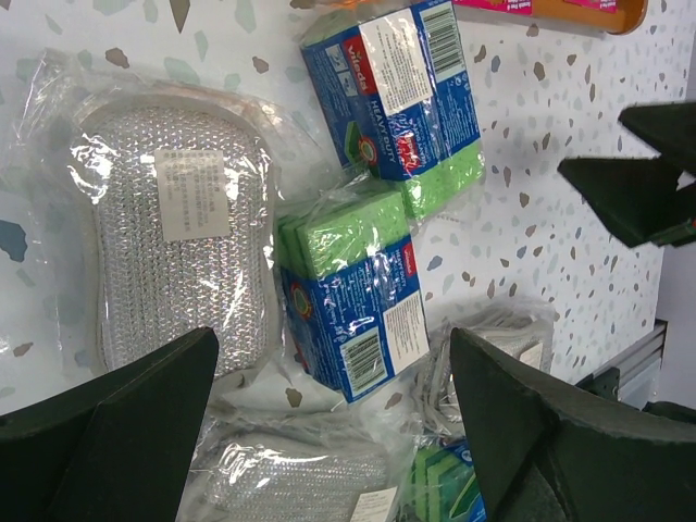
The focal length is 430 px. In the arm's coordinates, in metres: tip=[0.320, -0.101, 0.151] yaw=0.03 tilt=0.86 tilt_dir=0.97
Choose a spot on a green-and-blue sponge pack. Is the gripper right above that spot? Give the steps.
Green-and-blue sponge pack: pixel (389, 78)
Spot straight below the gripper: (244, 287)
Gap right in the picture ≈ 0.084 m
Gap up in the picture ≈ 0.111 m
Picture right, in the arm's axes = (cos(yaw), sin(yaw)) = (cos(0.03), sin(0.03)) = (1.000, 0.030)
Picture up, in the arm's axes = (-sin(yaw), cos(yaw)) = (-0.030, 1.000)
Move = gap right · picture right + gap up · picture up = 0.084 · (1.000, 0.030) + 0.111 · (-0.030, 1.000) = (0.081, 0.114) m
Goal = tip + move = (0.320, -0.101) + (0.081, 0.114) = (0.401, 0.013) m
Length of the move = √(0.081² + 0.114²) = 0.140 m
Lined up (within 0.02 m)? 0.140 ≥ 0.02, so no
